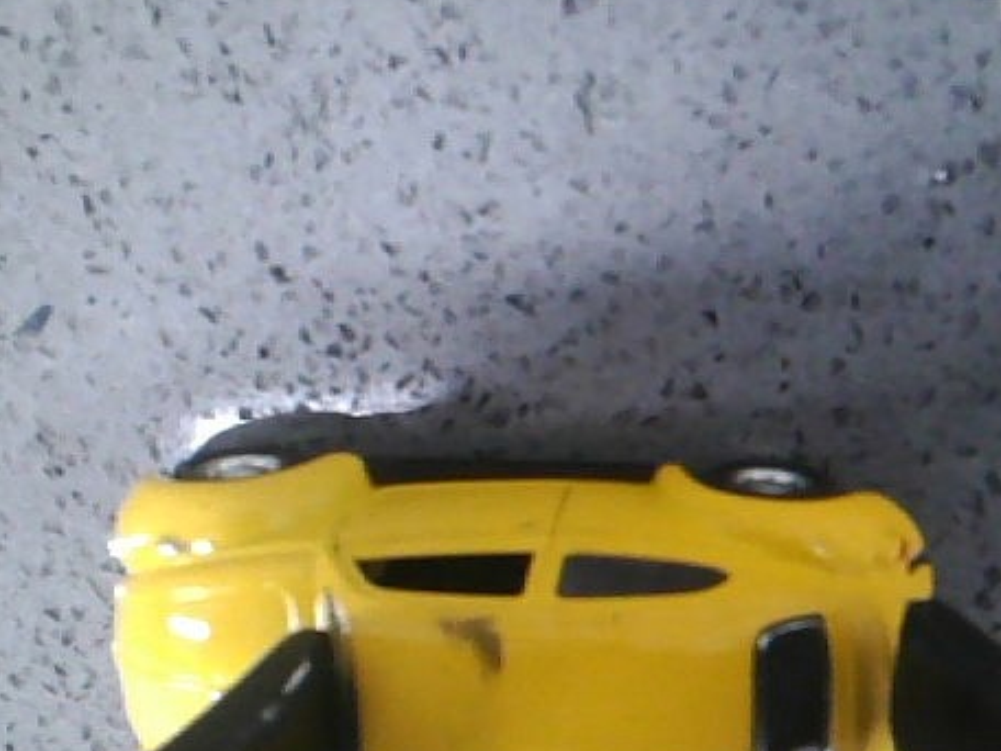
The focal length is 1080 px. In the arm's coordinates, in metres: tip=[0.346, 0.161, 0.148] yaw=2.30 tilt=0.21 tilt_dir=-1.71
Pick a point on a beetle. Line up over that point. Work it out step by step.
Beetle: at (574, 725)
Where the gripper would land: (635, 699)
Gap right in the image ~ -0.005 m
Gap up in the image ~ 0.002 m
Image right, in the arm's axes = (cos(yaw), sin(yaw)) = (cos(2.30), sin(2.30)) = (-0.666, 0.746)
Image up, in the arm's axes = (-sin(yaw), cos(yaw)) = (-0.746, -0.666)
Move = gap right * image right + gap up * image up = -0.005 * (-0.666, 0.746) + 0.002 * (-0.746, -0.666) = (0.002, -0.005) m
Goal = tip + move = (0.346, 0.161) + (0.002, -0.005) = (0.348, 0.156) m
Distance to move = sqrt(0.002**2 + (-0.005)**2) = 0.005 m
Lined up to begin with (within 0.02 m)? 0.005 < 0.02, so yes
